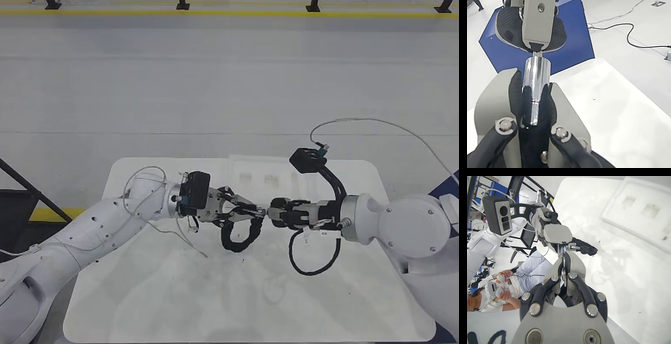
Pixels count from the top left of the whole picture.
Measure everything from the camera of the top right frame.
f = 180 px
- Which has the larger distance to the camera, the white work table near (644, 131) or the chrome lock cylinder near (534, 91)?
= white work table
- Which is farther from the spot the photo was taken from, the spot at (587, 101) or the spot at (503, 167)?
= spot at (587, 101)
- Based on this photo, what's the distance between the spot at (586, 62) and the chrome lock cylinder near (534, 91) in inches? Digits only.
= 24.0
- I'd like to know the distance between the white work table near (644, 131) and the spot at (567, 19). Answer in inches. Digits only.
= 17.9
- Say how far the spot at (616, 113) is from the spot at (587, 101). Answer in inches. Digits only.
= 3.6
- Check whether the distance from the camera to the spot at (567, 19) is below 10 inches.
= no
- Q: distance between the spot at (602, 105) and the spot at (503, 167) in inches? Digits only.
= 18.1
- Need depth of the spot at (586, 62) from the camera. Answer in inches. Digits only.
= 28.1
